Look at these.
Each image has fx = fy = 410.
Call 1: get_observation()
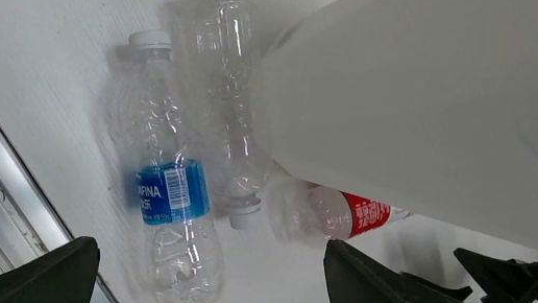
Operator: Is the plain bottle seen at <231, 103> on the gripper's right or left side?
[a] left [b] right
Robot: [b]
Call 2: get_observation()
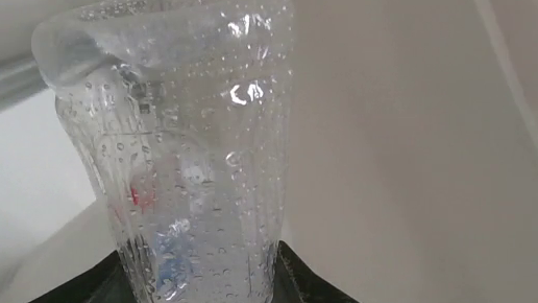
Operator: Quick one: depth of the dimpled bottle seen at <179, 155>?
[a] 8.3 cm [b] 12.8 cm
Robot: [b]
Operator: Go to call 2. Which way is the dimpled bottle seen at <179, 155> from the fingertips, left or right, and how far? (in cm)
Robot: Left 0.8 cm
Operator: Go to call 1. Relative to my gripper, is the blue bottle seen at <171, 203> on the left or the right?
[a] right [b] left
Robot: [b]
